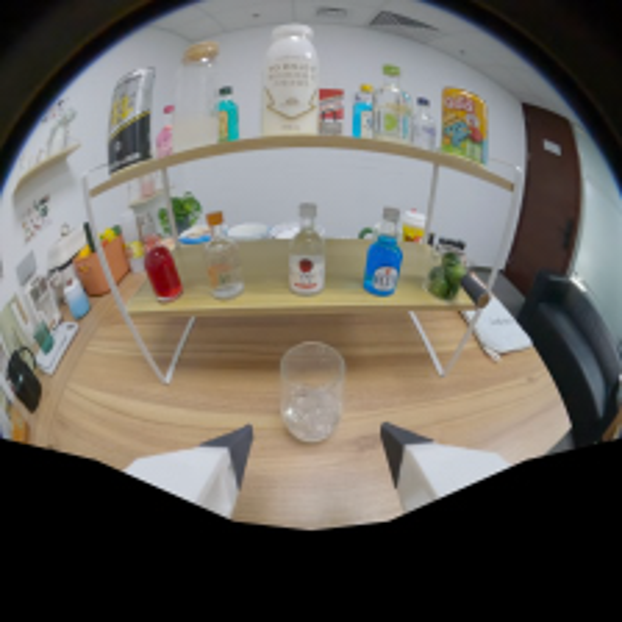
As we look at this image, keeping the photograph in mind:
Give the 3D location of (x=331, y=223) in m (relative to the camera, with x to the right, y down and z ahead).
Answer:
(0.179, -0.774, 2.001)

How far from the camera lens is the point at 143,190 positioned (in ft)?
3.380

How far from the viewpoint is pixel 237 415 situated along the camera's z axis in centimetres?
31.7

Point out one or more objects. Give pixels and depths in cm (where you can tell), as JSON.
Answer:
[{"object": "dark green jar", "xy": [445, 273], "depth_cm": 25.0}, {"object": "wooden table", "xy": [154, 404], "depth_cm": 31.3}, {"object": "clear bottle", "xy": [223, 259]}]

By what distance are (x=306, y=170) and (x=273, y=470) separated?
1.969 meters

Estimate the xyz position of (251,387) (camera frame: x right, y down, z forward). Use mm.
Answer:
(-93, 116, 356)

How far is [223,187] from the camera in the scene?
1.727 m

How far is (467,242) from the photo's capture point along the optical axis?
2126 mm

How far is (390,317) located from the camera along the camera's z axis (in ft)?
1.611

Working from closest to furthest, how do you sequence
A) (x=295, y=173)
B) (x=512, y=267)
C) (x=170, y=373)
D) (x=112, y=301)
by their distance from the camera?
(x=170, y=373) < (x=112, y=301) < (x=295, y=173) < (x=512, y=267)

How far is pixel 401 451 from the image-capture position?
9.3 cm

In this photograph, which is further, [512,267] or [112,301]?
[512,267]

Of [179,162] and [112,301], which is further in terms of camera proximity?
[112,301]

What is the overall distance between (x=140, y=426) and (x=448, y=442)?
0.466m

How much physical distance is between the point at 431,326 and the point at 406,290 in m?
0.237

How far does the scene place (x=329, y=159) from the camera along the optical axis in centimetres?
165.0

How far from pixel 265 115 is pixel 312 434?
12.95 inches

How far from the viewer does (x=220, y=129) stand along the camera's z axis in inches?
8.98
